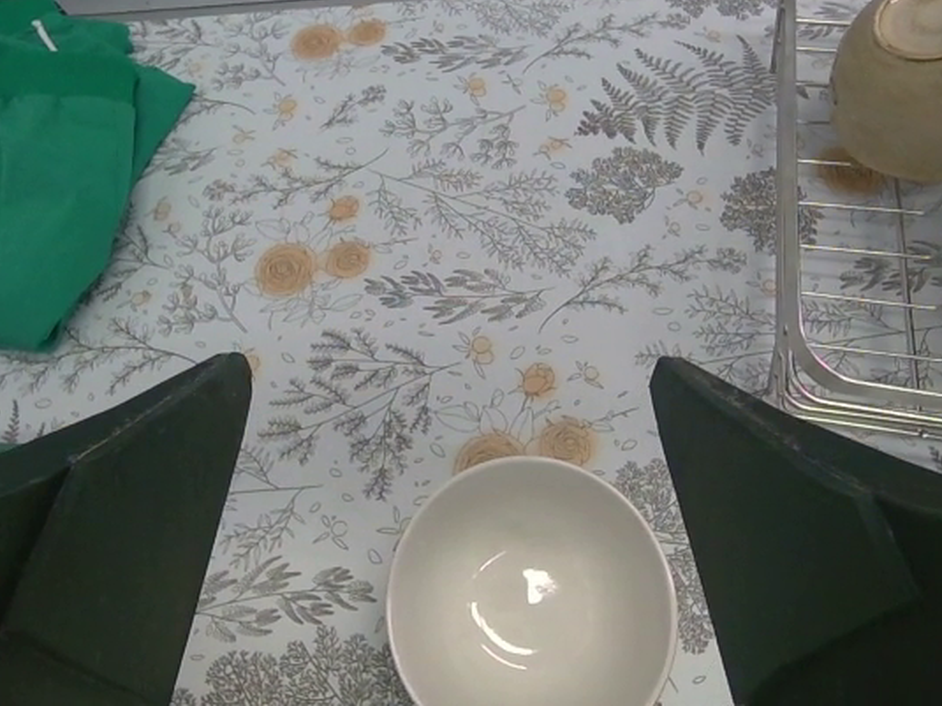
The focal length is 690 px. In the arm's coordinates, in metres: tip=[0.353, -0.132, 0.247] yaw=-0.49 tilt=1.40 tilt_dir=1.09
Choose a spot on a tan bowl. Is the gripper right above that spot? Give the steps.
Tan bowl: pixel (921, 81)
Going straight down, the gripper lands at: (488, 553)
Gap right in the image ≈ 0.219 m
Gap up in the image ≈ 0.195 m
Image right, in the arm's axes = (cos(yaw), sin(yaw)) = (cos(-0.49), sin(-0.49)) = (0.882, -0.471)
Image up, in the arm's axes = (-sin(yaw), cos(yaw)) = (0.471, 0.882)
Move = gap right · image right + gap up · image up = 0.219 · (0.882, -0.471) + 0.195 · (0.471, 0.882) = (0.285, 0.069) m
New position = tip + move = (0.353, -0.132) + (0.285, 0.069) = (0.638, -0.063) m
Distance to move = √(0.285² + 0.069²) = 0.293 m
Lined up (within 0.02 m)? 0.293 ≥ 0.02, so no
